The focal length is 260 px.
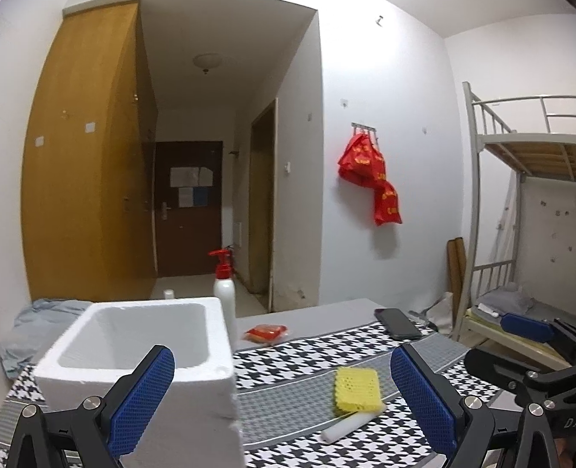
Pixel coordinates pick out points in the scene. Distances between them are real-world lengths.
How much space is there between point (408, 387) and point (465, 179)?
272.1cm

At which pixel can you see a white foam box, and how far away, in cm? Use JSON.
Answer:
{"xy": [189, 424], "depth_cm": 15.3}

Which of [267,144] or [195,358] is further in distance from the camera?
[267,144]

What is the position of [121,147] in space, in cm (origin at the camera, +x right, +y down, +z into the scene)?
(-117.6, -66.8, 153.9)

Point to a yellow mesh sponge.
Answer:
(355,388)

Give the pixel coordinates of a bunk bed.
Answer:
(549, 142)

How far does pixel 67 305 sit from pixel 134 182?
1.421 metres

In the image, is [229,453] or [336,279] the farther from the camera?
[336,279]

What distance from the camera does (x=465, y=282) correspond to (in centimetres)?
126.1

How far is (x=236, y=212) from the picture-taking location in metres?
3.701

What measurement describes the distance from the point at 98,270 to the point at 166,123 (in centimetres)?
306.7

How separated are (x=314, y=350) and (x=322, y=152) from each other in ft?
4.192

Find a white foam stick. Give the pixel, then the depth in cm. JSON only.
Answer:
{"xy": [350, 427], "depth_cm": 26.1}

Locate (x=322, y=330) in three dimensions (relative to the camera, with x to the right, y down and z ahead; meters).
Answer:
(0.080, 0.221, 0.573)

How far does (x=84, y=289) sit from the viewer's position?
3.753ft

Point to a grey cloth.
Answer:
[37,331]

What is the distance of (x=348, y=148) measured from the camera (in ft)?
4.973

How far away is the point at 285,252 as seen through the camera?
2.088 m

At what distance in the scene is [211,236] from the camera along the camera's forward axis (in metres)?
3.897

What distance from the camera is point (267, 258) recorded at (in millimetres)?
2992

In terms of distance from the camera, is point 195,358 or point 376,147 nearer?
point 195,358

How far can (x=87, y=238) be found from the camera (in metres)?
1.138
